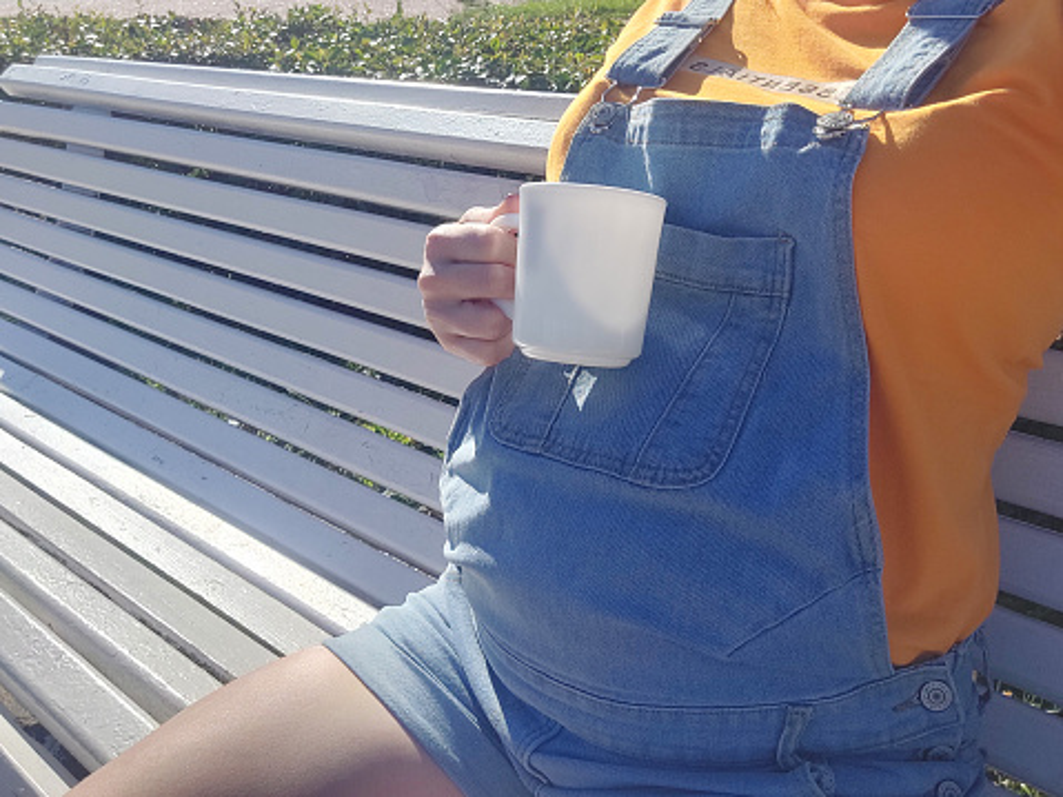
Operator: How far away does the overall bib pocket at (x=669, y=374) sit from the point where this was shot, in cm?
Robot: It's about 107.4 cm away.
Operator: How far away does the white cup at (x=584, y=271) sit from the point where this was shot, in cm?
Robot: It's about 101.7 cm away.
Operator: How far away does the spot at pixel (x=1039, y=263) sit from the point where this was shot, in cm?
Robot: It's about 102.6 cm away.
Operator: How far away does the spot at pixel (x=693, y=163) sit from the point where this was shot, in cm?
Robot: It's about 109.4 cm away.
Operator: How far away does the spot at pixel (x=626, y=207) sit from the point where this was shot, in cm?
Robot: It's about 100.3 cm away.
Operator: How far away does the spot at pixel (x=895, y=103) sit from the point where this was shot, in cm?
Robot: It's about 103.4 cm away.
